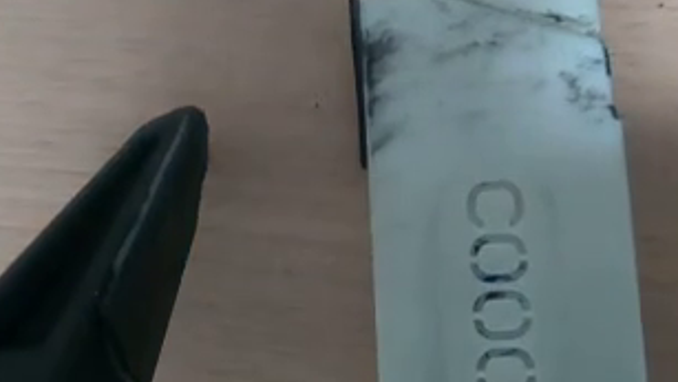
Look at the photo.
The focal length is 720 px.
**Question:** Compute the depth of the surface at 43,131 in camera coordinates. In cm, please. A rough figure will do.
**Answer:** 16

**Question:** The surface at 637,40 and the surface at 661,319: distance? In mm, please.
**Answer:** 58

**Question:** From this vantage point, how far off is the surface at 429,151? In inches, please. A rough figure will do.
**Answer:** 5

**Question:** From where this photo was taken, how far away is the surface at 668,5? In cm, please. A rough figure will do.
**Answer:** 15

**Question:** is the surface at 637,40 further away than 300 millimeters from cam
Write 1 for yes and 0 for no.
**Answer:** 0

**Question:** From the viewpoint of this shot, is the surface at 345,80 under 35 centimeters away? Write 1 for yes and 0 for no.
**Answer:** 1

